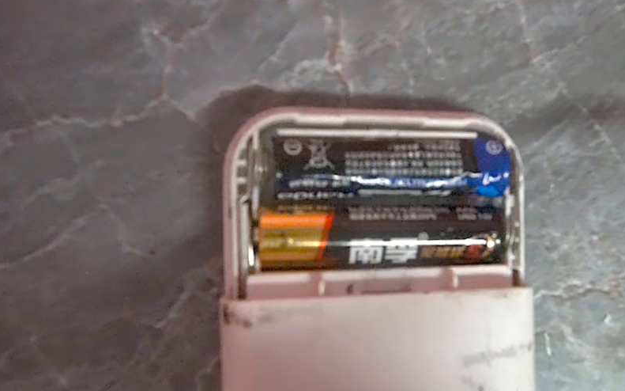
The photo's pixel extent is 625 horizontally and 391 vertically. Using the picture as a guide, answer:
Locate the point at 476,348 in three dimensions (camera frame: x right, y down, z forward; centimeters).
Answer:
(2.8, 2.4, 8.5)

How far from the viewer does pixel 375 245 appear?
0.089 metres

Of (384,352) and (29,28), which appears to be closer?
(384,352)

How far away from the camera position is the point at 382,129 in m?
0.095

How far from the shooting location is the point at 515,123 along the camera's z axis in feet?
0.342

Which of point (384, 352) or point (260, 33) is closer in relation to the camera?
point (384, 352)

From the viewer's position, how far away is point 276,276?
0.288 feet

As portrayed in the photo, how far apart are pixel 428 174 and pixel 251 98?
3.6 centimetres

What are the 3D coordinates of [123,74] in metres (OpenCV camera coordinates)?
(-0.033, -0.020, 0.105)

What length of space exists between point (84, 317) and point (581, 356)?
96 mm

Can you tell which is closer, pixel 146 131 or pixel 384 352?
pixel 384 352

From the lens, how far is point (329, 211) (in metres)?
0.090

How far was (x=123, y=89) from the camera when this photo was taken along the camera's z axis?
105 mm

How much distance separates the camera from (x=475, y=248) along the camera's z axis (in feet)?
0.298

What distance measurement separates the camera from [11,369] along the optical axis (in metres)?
0.101

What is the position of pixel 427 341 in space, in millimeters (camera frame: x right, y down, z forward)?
(19, 22, 84)

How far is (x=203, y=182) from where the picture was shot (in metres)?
0.104

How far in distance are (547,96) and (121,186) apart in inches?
3.31

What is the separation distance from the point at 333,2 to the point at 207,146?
1.39 inches
